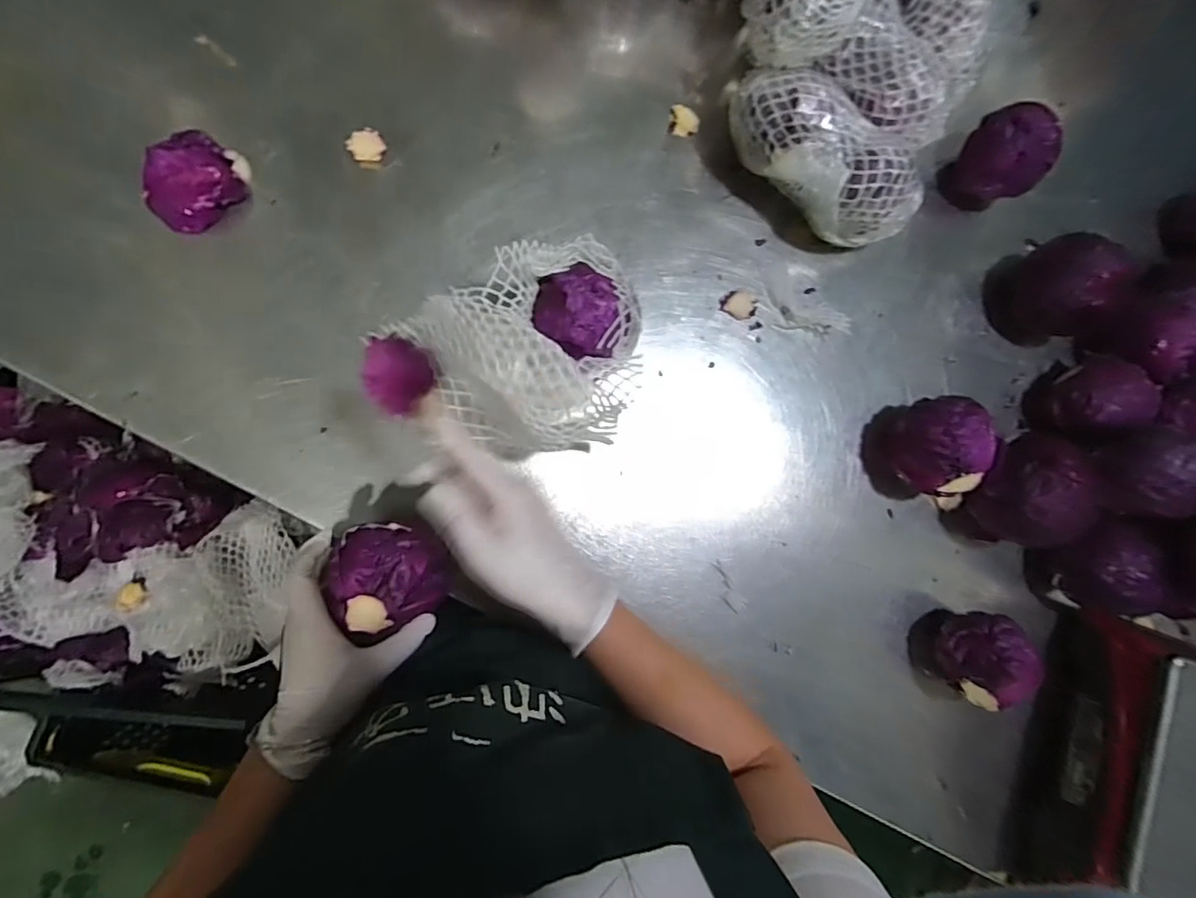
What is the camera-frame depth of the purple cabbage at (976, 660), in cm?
51.7
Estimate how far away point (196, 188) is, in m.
0.435
